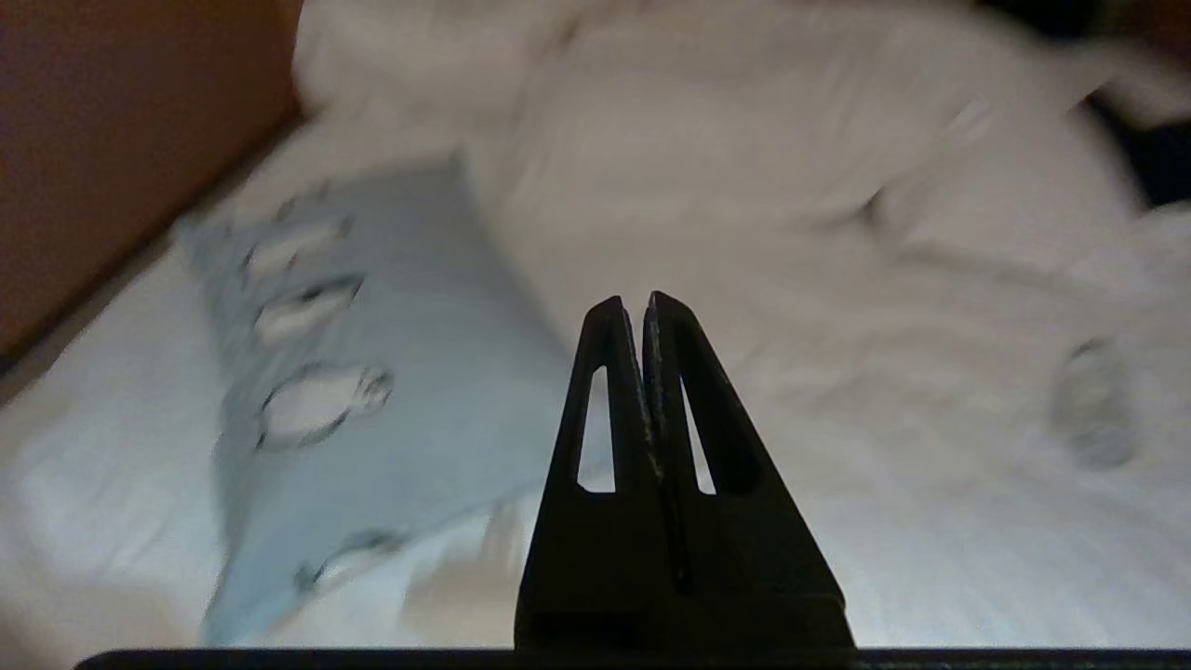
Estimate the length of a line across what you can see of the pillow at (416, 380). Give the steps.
Real size: about 30.4 cm
Edge pixels: (223, 431), (558, 344)
Apparent size = sqrt((558 - 223)^2 + (431 - 344)^2) = 346 px
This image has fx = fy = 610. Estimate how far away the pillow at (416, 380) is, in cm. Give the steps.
Distance from the camera = focal length * real size / apparent size = 610 * 30.4 / 346 = 53.6 cm
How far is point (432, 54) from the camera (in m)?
1.091
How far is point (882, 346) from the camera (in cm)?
79.0
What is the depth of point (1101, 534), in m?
0.597
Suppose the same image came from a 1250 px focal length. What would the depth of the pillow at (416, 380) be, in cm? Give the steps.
Distance from the camera = focal length * real size / apparent size = 1250 * 30.4 / 346 = 109.8 cm
